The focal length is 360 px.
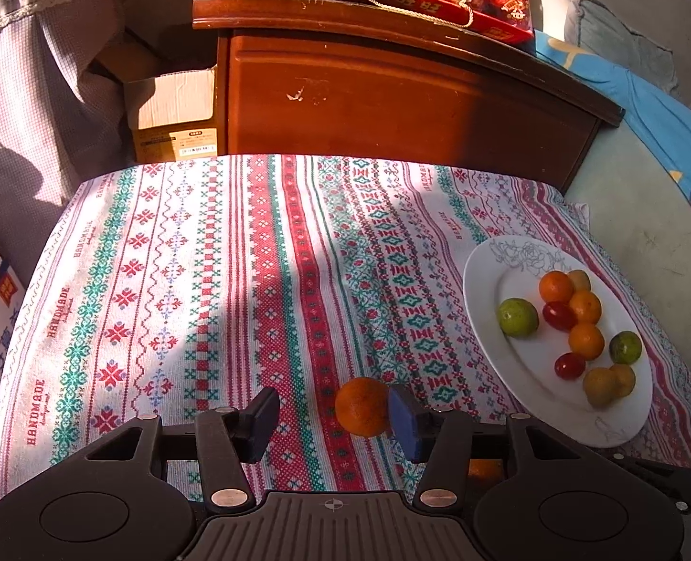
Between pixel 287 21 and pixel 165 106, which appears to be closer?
pixel 287 21

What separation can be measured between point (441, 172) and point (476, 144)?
0.186ft

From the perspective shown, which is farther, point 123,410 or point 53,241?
point 53,241

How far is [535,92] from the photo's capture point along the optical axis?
0.31 m

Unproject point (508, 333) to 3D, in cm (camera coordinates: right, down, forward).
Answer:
(11.0, 3.4, 22.2)

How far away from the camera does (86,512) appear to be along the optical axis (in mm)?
43

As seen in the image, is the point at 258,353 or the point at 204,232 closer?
the point at 258,353

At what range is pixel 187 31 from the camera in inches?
20.36

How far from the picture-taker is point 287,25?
0.767ft

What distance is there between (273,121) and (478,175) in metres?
0.23

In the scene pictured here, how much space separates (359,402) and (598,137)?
1.548 ft

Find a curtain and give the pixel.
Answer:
(24, 98)

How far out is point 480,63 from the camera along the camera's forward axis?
274mm

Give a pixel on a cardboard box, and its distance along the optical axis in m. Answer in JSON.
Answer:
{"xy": [172, 118], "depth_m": 0.388}

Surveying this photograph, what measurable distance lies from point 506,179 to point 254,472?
15.55 inches

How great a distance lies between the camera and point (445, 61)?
11.17 inches

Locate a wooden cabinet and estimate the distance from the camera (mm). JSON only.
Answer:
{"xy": [406, 98], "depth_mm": 313}

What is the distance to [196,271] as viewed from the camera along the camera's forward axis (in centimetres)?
22.7

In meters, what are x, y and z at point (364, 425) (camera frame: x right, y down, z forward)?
(0.009, 0.068, 0.158)

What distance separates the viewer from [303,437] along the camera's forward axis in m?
0.17
